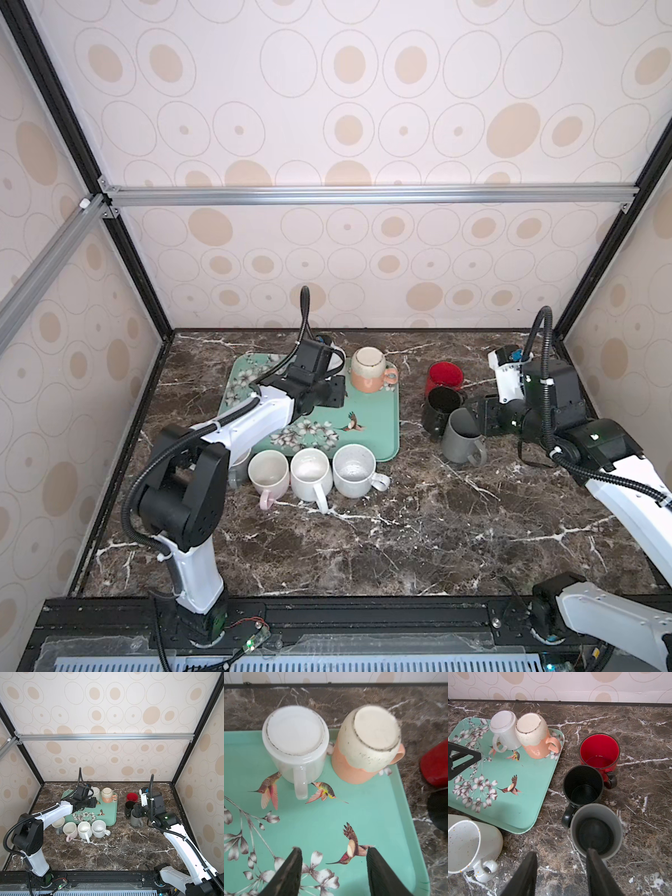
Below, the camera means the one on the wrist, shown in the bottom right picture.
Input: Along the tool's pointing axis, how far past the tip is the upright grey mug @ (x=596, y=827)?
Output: That'd be 17 cm.
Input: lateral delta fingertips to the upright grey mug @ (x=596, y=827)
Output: Best guess: 8 cm right.
